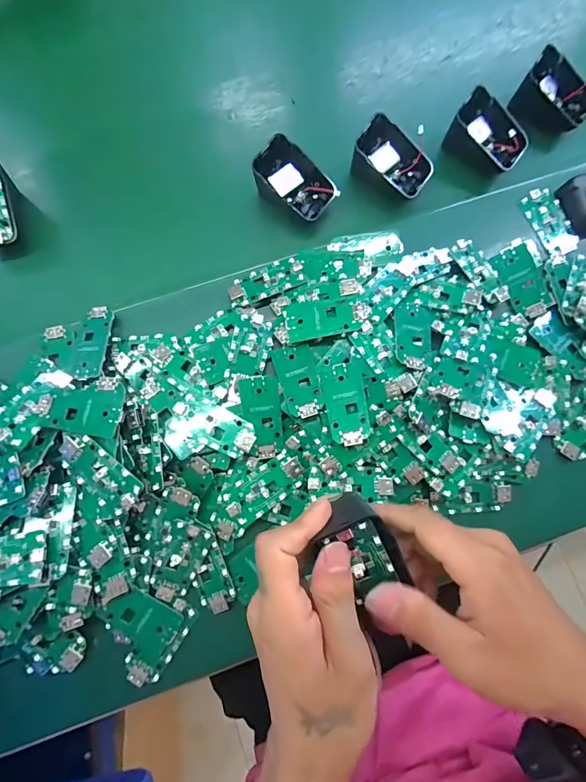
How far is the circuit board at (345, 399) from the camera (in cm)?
30.2
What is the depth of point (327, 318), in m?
0.32
